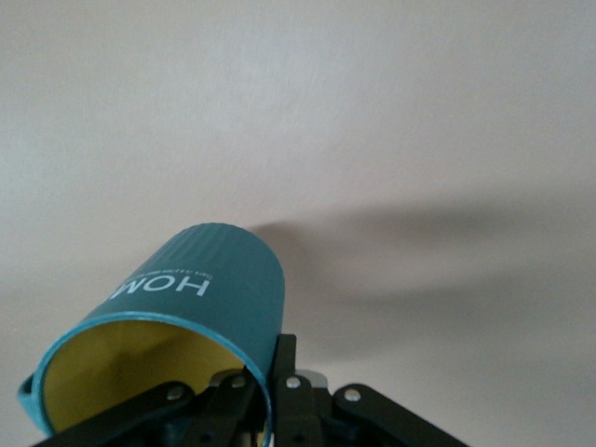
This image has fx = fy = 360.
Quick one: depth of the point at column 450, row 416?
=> Depth: 10.6 inches.
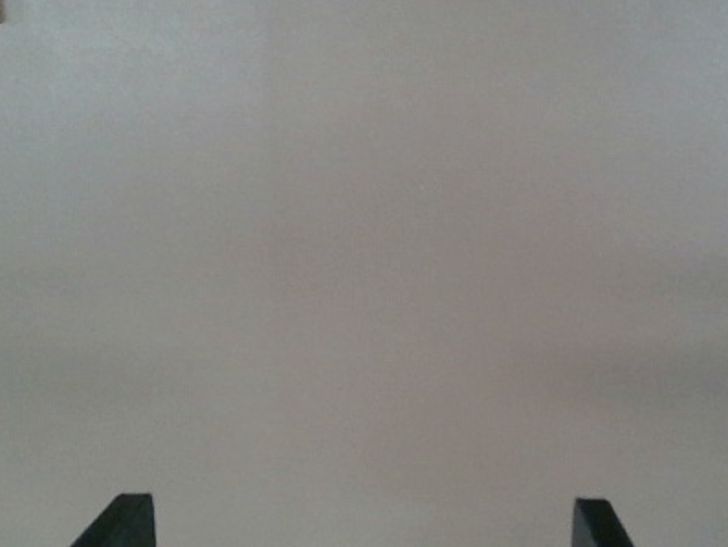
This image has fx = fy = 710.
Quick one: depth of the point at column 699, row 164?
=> Depth: 21.9 inches.
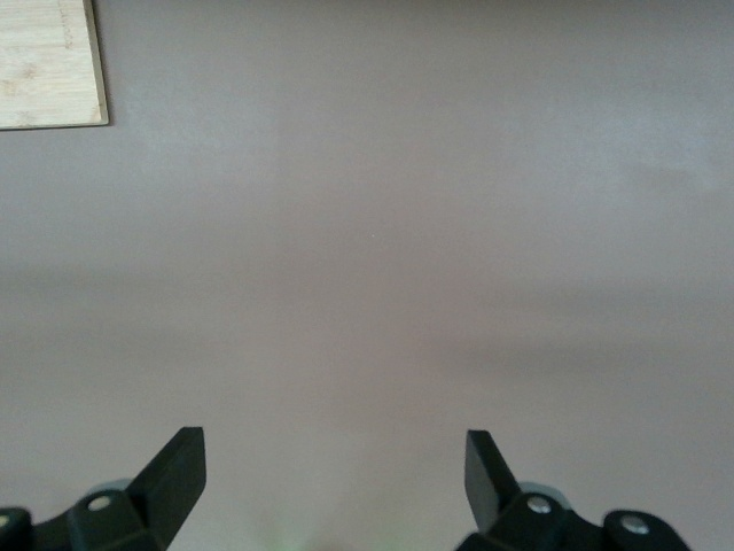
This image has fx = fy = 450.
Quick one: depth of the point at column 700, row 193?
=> Depth: 22.2 inches.
